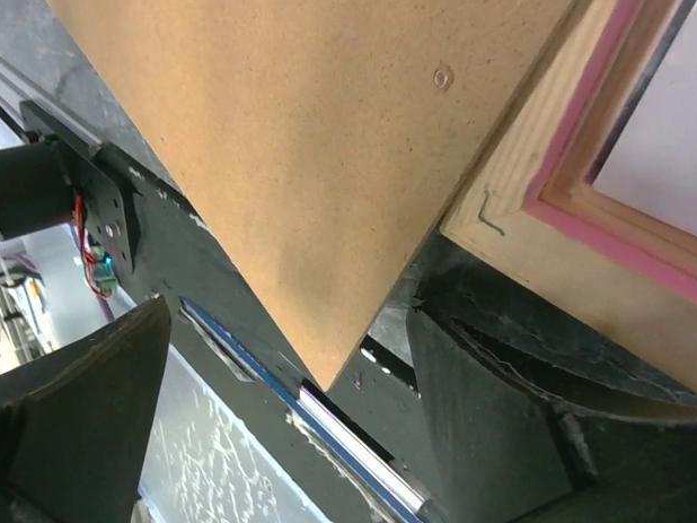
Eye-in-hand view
Q1. how far in front of the tool tip is the brown board at (314,94), along the approach
Measure in meters.
A1. 0.047 m

Q2. Estimate the left/right move needed to align the gripper with the brown board at (314,94). Measure in meters.
A2. right 0.008 m

